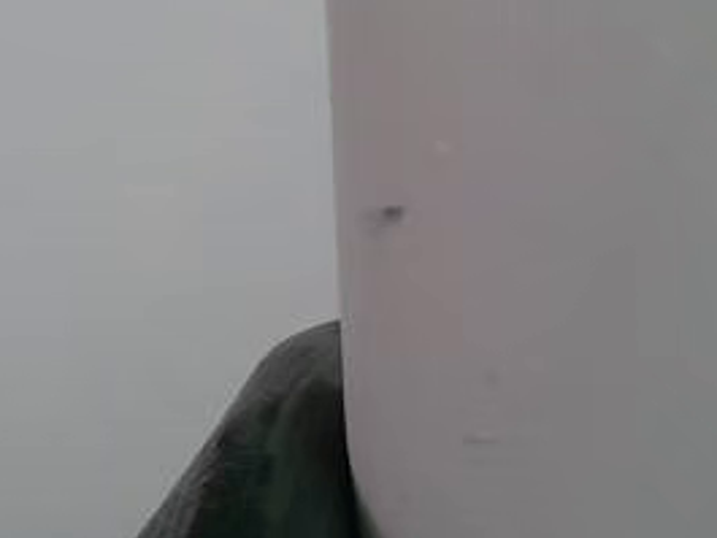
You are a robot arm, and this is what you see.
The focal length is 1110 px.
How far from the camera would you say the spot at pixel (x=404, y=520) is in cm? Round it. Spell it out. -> six centimetres
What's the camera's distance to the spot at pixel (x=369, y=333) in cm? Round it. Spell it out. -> six centimetres
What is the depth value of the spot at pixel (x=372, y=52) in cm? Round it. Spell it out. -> six centimetres
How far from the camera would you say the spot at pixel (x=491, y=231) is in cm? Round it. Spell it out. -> six centimetres
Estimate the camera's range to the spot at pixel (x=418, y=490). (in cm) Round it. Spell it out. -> six centimetres
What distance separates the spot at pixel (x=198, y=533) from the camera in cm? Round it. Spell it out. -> six centimetres
